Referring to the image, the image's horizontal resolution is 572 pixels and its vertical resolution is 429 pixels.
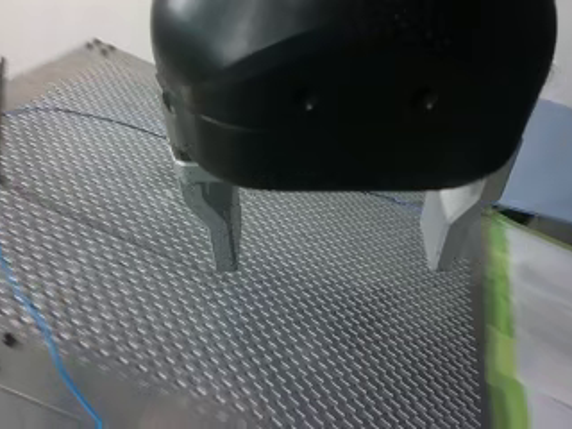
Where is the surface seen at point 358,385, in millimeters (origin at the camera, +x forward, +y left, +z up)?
(588, -79, -187)

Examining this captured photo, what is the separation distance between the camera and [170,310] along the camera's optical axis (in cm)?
58.5

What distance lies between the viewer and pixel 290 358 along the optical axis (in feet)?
1.927

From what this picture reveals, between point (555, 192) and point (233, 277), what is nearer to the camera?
point (233, 277)

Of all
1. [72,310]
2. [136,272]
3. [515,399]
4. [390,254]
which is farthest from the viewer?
[390,254]

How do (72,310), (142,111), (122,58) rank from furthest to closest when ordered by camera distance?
(122,58) > (142,111) > (72,310)

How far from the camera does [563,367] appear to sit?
740 mm

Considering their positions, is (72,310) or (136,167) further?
(136,167)

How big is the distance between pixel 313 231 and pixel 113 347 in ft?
1.155

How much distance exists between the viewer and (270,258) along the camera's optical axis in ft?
2.333

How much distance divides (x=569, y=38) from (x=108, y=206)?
4.262 ft

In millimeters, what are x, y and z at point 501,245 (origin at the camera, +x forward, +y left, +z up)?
(949, -378, -55)

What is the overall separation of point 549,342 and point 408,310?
229 millimetres

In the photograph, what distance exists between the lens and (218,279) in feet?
2.121

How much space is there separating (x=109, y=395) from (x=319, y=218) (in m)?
0.427

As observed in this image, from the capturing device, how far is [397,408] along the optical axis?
582 mm

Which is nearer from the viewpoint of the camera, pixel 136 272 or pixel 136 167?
pixel 136 272

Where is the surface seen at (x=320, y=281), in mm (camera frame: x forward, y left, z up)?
(707, -46, -88)

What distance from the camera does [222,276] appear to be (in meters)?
0.653

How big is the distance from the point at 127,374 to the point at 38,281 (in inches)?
5.59

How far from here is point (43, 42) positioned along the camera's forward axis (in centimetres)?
157.3

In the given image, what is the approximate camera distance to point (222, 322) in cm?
59.5

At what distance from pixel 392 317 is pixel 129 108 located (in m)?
0.534
